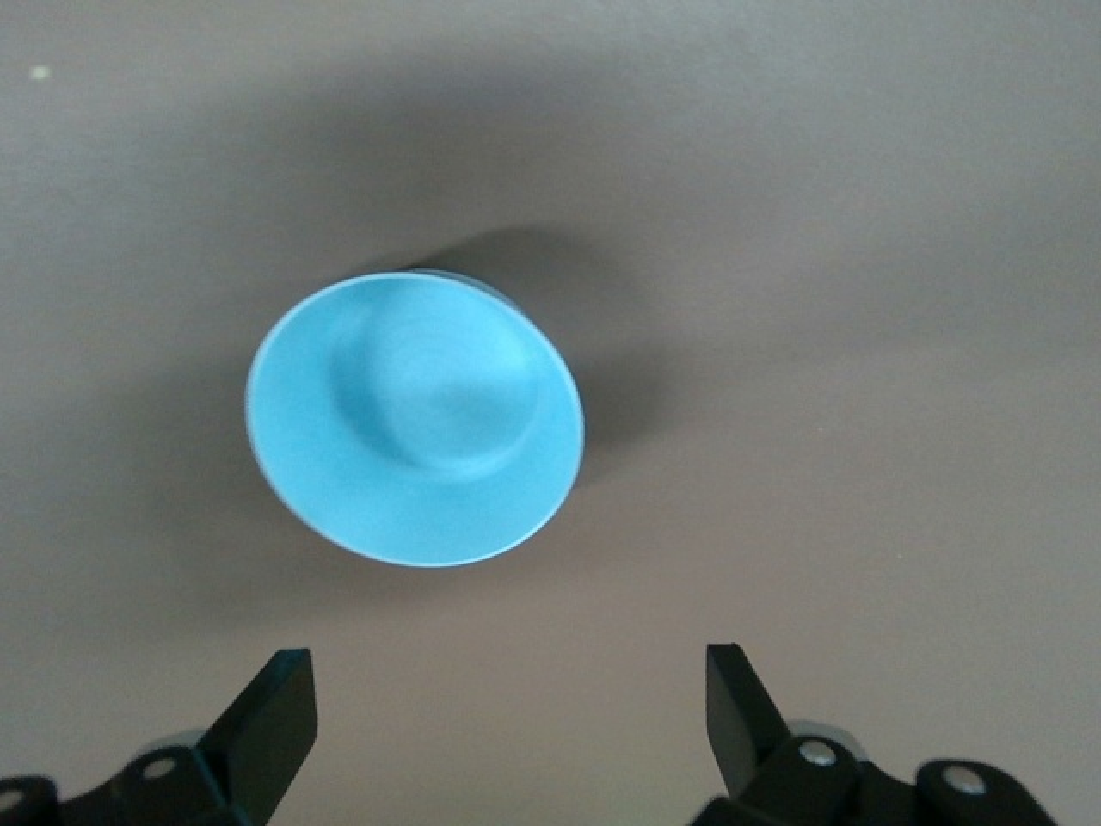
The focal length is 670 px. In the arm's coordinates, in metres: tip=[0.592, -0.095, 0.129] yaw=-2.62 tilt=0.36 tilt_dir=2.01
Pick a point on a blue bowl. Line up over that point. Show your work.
Blue bowl: pixel (415, 420)
Going straight down, the gripper lands at: (534, 412)
Offset right in the image ≈ -0.052 m
Offset up in the image ≈ -0.006 m
Image right, in the arm's axes = (cos(yaw), sin(yaw)) = (cos(-2.62), sin(-2.62)) = (-0.867, -0.498)
Image up, in the arm's axes = (-sin(yaw), cos(yaw)) = (0.498, -0.867)
Move = offset right * image right + offset up * image up = -0.052 * (-0.867, -0.498) + (-0.006) * (0.498, -0.867) = (0.042, 0.031) m
Target = tip + move = (0.592, -0.095) + (0.042, 0.031) = (0.634, -0.064) m
Length of the move = sqrt(0.042^2 + 0.031^2) = 0.052 m
Lined up before moving (within 0.02 m)? 0.052 >= 0.02, so no
